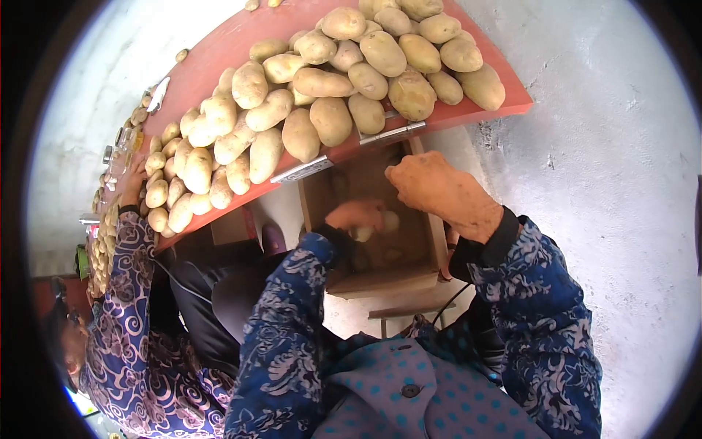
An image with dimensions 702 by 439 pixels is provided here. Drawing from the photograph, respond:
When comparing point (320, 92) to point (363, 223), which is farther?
point (363, 223)

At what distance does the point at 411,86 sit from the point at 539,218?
1.325 ft

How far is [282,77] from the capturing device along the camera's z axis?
256mm

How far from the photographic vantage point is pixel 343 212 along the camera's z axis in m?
0.363

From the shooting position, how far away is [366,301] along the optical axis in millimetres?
728

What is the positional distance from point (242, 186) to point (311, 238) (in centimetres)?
14.6

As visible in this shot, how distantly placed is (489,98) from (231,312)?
0.509m

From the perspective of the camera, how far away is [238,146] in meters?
0.286

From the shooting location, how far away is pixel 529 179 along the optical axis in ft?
1.336

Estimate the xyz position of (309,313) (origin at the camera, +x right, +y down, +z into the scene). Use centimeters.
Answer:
(-9.3, 12.9, 31.0)

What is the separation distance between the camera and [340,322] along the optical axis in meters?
0.733

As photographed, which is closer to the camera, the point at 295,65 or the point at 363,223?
the point at 295,65

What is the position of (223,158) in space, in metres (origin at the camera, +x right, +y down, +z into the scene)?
(-0.229, -0.105, 0.282)

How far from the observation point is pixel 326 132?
27.8cm

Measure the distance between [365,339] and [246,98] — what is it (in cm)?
44.4

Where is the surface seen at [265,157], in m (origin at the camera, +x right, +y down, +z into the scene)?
(-0.159, -0.104, 0.300)

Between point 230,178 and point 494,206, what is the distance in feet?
1.225

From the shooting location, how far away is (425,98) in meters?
0.261

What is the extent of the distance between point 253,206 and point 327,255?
586mm

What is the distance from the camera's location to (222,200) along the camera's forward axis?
1.060 feet
